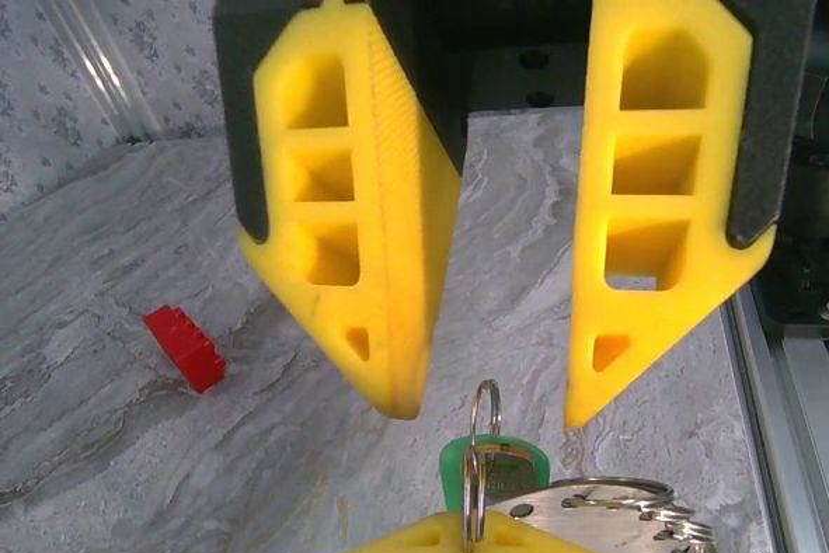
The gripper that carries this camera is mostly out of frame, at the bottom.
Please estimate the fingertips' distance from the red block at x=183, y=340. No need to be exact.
Right now, the red block at x=183, y=340 is 31 centimetres from the gripper tips.

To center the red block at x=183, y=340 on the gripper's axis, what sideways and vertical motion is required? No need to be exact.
The in-plane displacement from the gripper axis to the red block at x=183, y=340 amounts to 18 centimetres left and 8 centimetres down.

